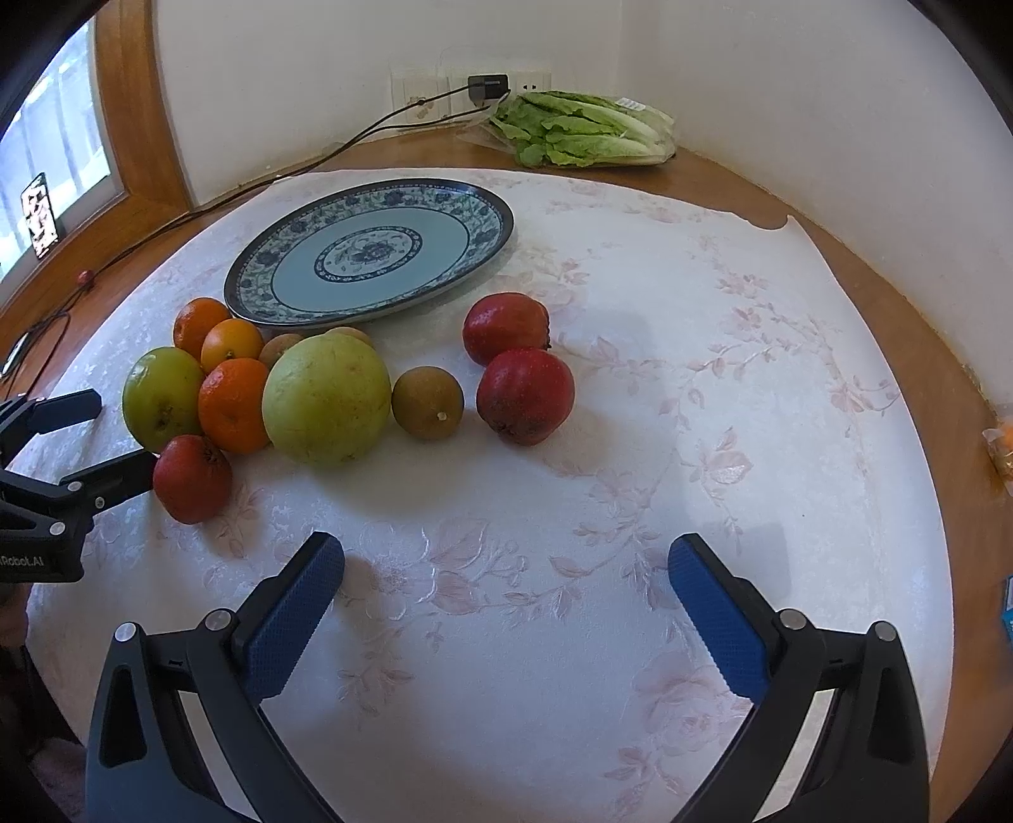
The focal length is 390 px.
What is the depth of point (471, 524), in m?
0.119
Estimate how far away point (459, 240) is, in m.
0.210
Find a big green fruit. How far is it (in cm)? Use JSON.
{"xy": [328, 387], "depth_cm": 10.0}
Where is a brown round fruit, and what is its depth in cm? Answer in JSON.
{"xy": [427, 401], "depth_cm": 12.5}
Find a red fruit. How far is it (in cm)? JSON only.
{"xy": [525, 390], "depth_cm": 11.7}
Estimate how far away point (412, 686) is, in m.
0.089
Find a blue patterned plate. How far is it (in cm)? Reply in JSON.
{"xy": [364, 252], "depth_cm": 20.6}
